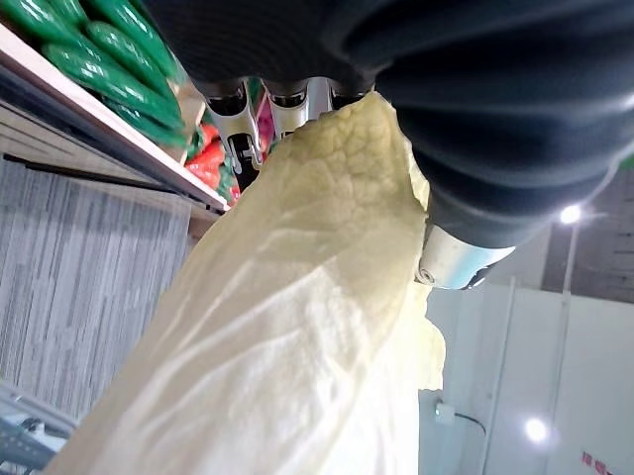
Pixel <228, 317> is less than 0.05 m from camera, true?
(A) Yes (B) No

(B)

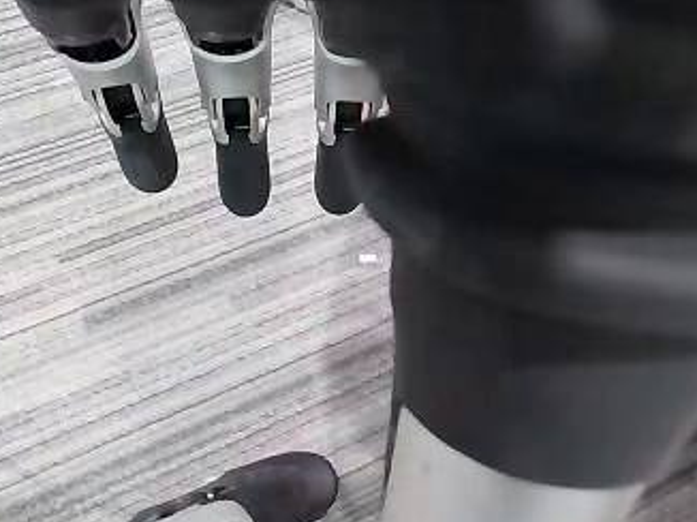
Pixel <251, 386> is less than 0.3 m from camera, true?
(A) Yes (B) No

(B)

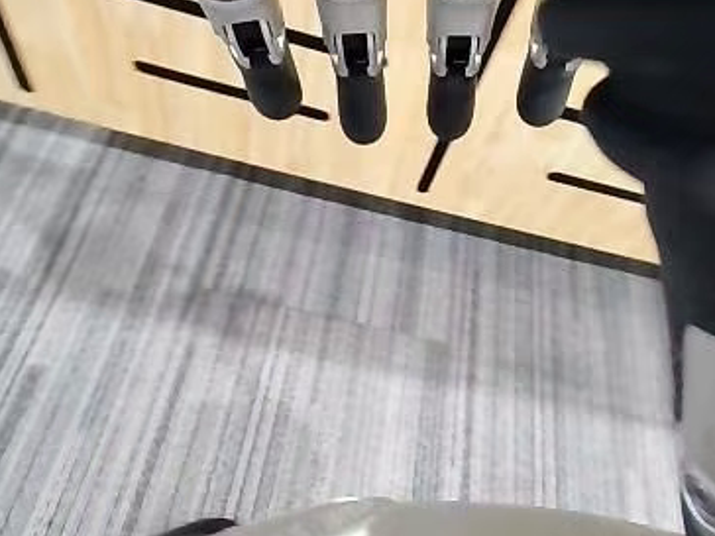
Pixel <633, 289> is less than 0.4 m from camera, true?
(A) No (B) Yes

(A)

